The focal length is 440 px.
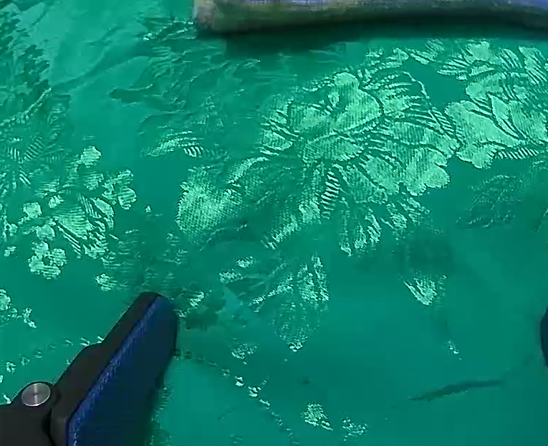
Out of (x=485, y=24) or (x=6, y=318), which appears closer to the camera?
(x=6, y=318)

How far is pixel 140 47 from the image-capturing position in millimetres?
144

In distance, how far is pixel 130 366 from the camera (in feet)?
0.275

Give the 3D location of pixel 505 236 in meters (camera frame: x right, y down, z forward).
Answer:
(0.056, 0.004, 0.097)

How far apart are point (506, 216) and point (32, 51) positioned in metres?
0.178

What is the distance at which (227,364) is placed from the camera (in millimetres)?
93

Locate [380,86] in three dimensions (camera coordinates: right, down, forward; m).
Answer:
(0.031, -0.041, 0.126)

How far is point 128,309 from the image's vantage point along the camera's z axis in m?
0.093

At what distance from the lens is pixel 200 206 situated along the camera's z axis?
0.110m

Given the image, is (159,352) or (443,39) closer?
(159,352)

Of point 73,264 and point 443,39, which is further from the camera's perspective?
point 443,39

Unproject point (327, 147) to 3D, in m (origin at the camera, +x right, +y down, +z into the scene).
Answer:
(0.014, -0.020, 0.116)

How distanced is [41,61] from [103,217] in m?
0.082

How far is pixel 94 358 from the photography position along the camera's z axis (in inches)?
3.17

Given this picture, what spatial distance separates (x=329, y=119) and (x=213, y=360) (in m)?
0.071

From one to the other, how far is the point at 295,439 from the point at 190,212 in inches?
2.30

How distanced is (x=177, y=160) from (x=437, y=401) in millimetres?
87

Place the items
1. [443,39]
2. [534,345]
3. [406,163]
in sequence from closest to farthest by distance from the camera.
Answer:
[534,345]
[406,163]
[443,39]

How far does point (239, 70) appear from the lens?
0.135 metres

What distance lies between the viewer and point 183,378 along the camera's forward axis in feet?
0.306

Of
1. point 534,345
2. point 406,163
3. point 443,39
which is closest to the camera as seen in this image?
point 534,345

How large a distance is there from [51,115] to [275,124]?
2.96 inches

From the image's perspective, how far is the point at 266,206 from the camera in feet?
0.356
